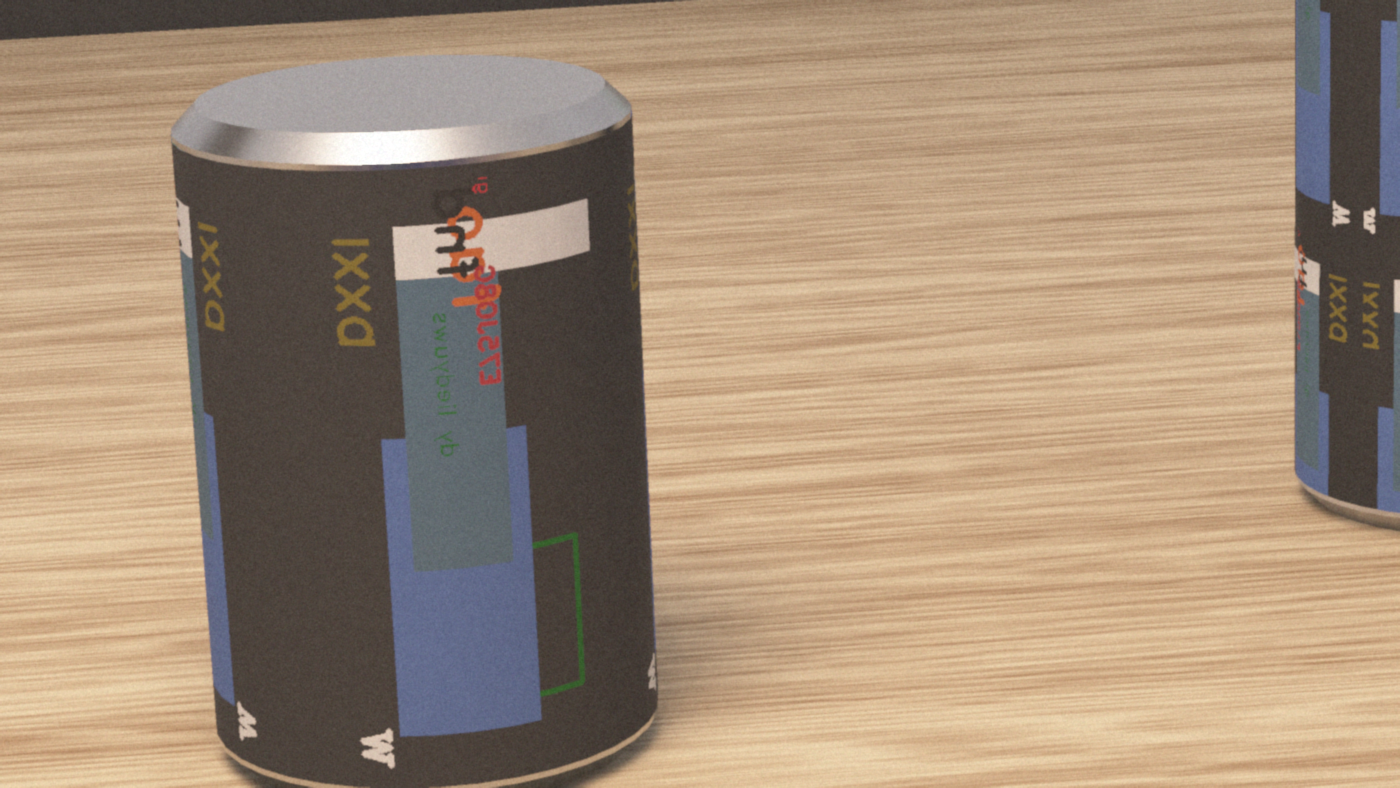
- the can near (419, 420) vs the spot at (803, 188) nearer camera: the can near (419, 420)
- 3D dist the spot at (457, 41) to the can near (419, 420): 72.1 centimetres
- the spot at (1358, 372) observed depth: 72.4 centimetres
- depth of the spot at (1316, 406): 73.6 centimetres
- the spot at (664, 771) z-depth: 62.2 centimetres
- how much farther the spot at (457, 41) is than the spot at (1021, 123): 17.4 centimetres
